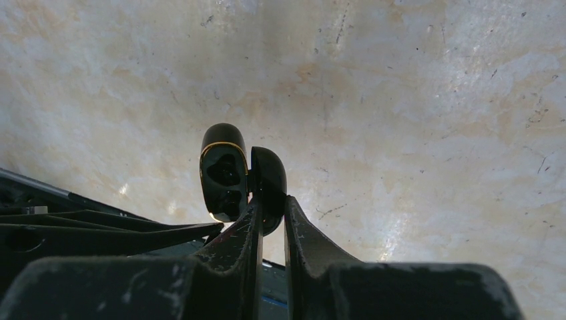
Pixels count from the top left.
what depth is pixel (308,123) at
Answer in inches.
8 inches.

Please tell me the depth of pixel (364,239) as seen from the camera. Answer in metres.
0.25 metres.

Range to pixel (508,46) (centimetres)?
15 centimetres.

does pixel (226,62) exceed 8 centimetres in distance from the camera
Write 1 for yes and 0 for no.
1

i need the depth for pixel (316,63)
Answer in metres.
0.18 metres.

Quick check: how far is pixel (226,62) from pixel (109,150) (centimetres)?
18 centimetres.

